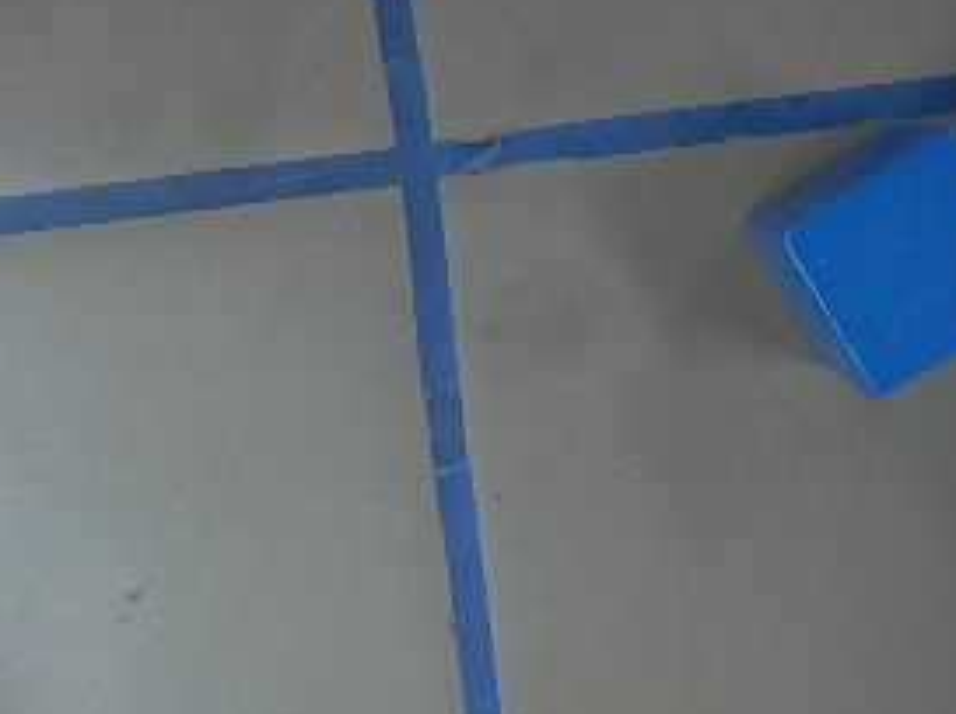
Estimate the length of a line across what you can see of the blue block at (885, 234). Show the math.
Physical span ≈ 5.7 cm
Endpoints: (842, 159), (955, 356)
Span in pixels = √((955 − 842)² + (356 − 159)²) = 227 px
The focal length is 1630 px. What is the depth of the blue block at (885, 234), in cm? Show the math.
Depth = focal length × physical span / span in pixels = 1630 × 5.7 / 227 = 40.9 cm
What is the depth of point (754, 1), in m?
0.427
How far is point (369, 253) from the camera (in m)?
0.441
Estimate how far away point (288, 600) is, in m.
0.461
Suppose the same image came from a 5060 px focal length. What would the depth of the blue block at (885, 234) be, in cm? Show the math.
Depth = focal length × physical span / span in pixels = 5060 × 5.7 / 227 = 127.1 cm
